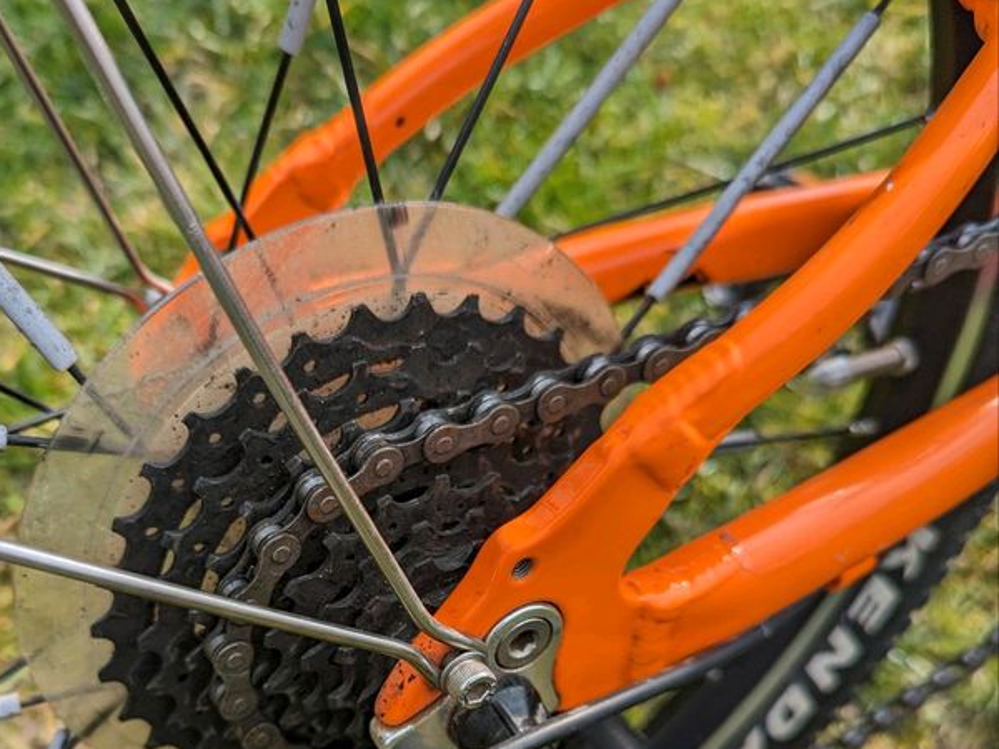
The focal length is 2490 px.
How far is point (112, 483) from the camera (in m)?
0.61
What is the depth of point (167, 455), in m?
0.61
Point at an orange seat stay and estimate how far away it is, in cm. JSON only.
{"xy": [546, 22], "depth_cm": 72.4}
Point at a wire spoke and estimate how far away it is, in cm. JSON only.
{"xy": [773, 142], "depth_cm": 65.1}
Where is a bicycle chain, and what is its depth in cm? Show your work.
Position in the image: (407, 453)
Edges: (212, 653), (726, 318)
Size in the image = sqrt((726 - 212)**2 + (653 - 318)**2) = 614 px
Actual size ~ 15.3 cm
Depth = focal length * actual size / size in the image = 2490 * 15.3 / 614 = 62.0 cm
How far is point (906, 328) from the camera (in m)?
0.72
